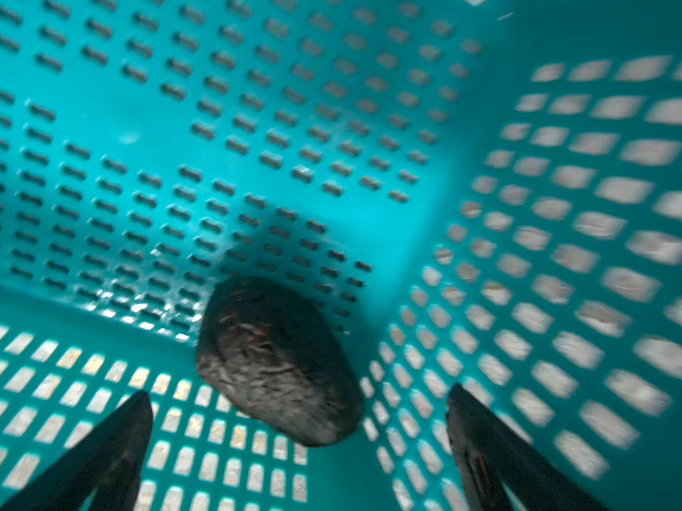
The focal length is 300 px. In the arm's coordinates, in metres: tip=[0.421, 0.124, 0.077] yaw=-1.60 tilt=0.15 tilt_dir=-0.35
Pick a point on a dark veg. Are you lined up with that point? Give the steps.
Dark veg: pixel (276, 357)
Going straight down, the gripper lands at: (294, 353)
Gap right in the image ~ -0.007 m
Gap up in the image ~ -0.001 m
Image right, in the arm's axes = (cos(yaw), sin(yaw)) = (cos(-1.60), sin(-1.60)) = (-0.029, -1.000)
Image up, in the arm's axes = (-sin(yaw), cos(yaw)) = (1.000, -0.029)
Move = gap right * image right + gap up * image up = -0.007 * (-0.029, -1.000) + (-0.001) * (1.000, -0.029) = (-0.001, 0.007) m
New position = tip + move = (0.421, 0.124) + (-0.001, 0.007) = (0.420, 0.131) m
Distance to move = sqrt((-0.001)**2 + 0.007**2) = 0.007 m
Lined up (within 0.02 m)? 0.007 < 0.02, so yes
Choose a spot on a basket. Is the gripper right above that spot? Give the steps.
Basket: pixel (165, 117)
Going straight down, the gripper lands at: (294, 353)
Gap right in the image ~ -0.051 m
Gap up in the image ~ 0.083 m
Image right, in the arm's axes = (cos(yaw), sin(yaw)) = (cos(-1.60), sin(-1.60)) = (-0.029, -1.000)
Image up, in the arm's axes = (-sin(yaw), cos(yaw)) = (1.000, -0.029)
Move = gap right * image right + gap up * image up = -0.051 * (-0.029, -1.000) + 0.083 * (1.000, -0.029) = (0.084, 0.049) m
New position = tip + move = (0.421, 0.124) + (0.084, 0.049) = (0.505, 0.173) m
Distance to move = sqrt(0.084**2 + 0.049**2) = 0.097 m
Lined up (within 0.02 m)? 0.097 >= 0.02, so no
